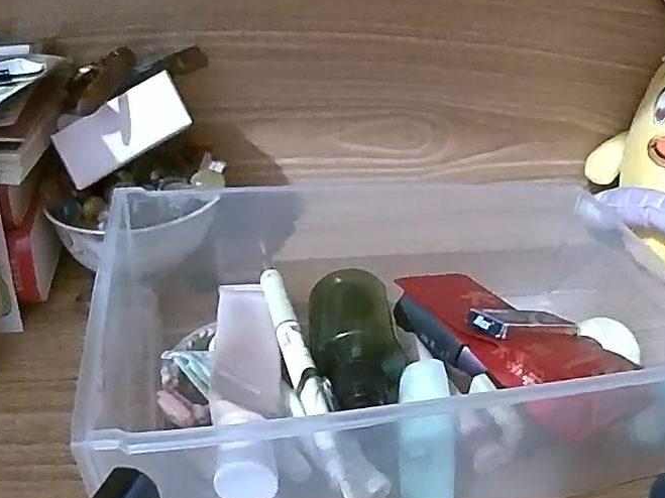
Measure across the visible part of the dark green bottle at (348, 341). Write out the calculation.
Actual size ≈ 3.9 cm
Edge pixels: (310, 354), (394, 327)
Size in pixels = sqrt((394 - 310)^2 + (354 - 327)^2) = 88 px
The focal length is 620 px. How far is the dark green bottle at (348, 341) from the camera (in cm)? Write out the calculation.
Depth = focal length * actual size / size in pixels = 620 * 3.9 / 88 = 27.5 cm
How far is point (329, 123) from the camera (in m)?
0.40
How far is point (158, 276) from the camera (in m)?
0.30
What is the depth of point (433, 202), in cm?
32.5
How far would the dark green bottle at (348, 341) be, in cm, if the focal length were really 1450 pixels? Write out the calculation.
Depth = focal length * actual size / size in pixels = 1450 * 3.9 / 88 = 64.3 cm
